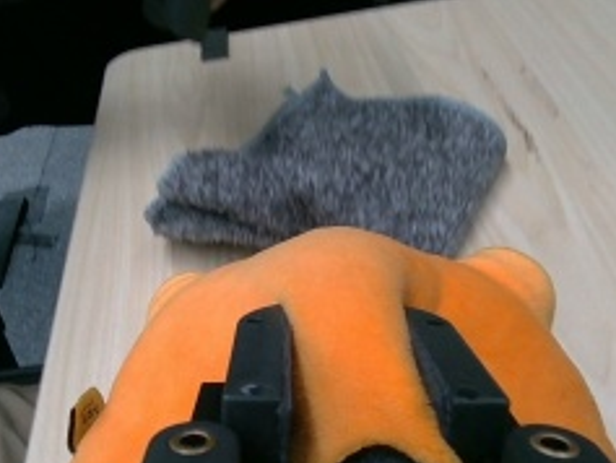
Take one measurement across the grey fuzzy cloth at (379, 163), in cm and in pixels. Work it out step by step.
Actual size ≈ 16.1 cm
Edge pixels: (176, 158), (499, 167)
Size in pixels = sqrt((499 - 176)^2 + (167 - 158)^2) = 323 px
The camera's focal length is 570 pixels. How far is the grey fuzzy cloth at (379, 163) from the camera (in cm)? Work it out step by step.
Depth = focal length * actual size / size in pixels = 570 * 16.1 / 323 = 28.4 cm
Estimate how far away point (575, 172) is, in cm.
30.0
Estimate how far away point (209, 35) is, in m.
0.444
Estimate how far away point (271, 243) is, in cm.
26.5
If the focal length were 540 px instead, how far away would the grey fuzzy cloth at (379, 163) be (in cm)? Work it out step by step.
Depth = focal length * actual size / size in pixels = 540 * 16.1 / 323 = 26.9 cm
